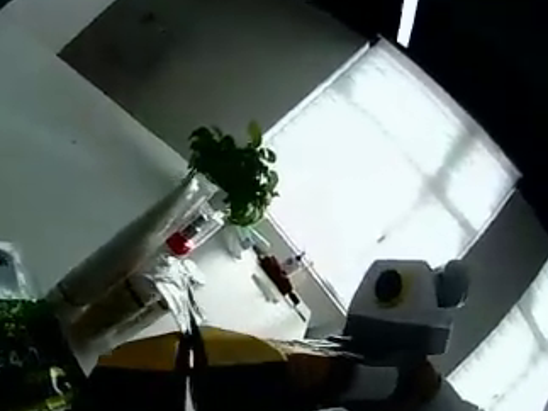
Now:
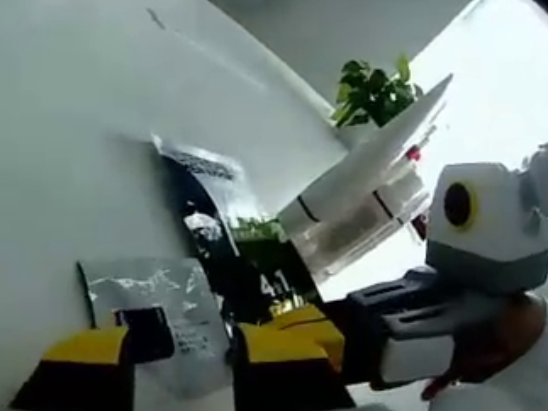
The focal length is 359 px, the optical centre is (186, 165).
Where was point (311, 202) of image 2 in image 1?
[72, 285]
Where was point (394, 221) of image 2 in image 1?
[147, 308]
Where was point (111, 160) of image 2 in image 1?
out of view
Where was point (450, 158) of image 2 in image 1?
[317, 213]
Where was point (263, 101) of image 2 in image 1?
[85, 176]
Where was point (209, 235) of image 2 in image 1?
out of view
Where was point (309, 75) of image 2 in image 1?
[176, 136]
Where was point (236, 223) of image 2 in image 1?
out of view
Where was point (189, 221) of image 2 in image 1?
out of view
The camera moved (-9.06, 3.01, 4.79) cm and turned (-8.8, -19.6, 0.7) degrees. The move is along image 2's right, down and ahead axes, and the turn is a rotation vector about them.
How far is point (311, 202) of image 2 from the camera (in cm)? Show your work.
Match in image 1: (72, 285)
Lens distortion: too large to triangulate
Estimated depth ≈ 25.9 cm
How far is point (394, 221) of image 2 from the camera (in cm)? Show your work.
Match in image 1: (147, 308)
Lens distortion: too large to triangulate
Estimated depth ≈ 24.2 cm
